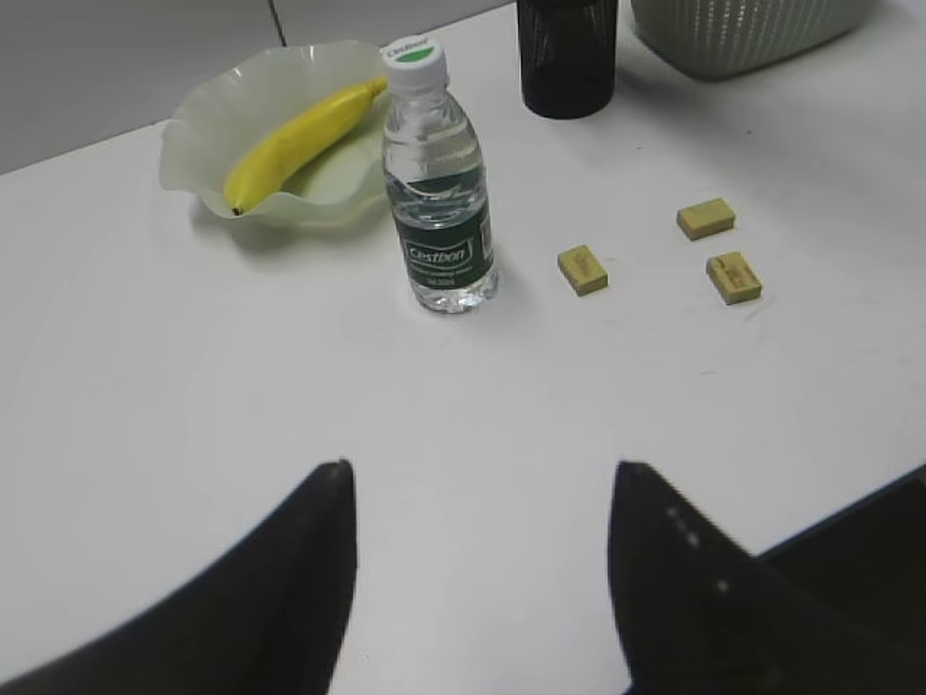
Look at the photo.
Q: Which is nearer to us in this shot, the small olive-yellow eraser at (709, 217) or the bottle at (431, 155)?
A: bottle
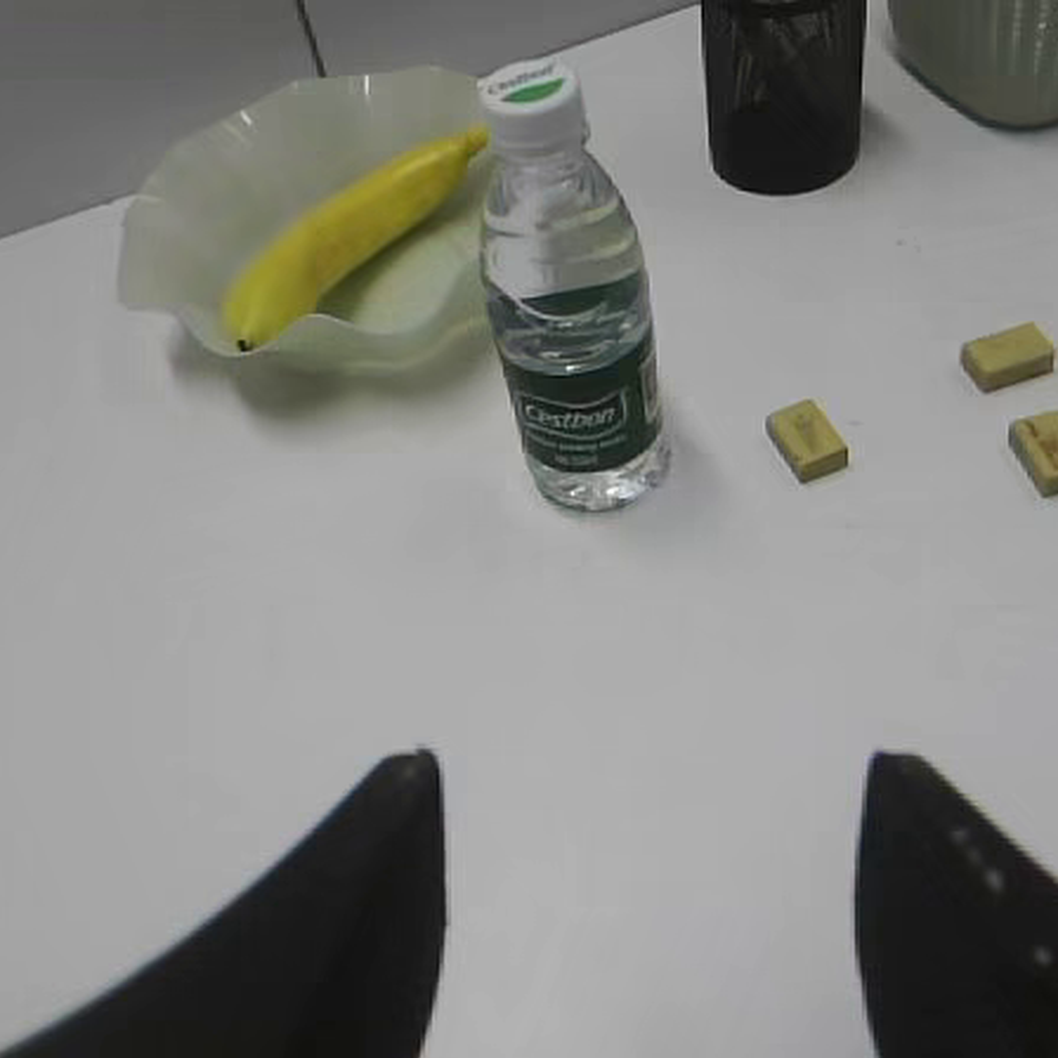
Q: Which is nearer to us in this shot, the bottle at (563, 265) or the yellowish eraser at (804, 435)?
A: bottle
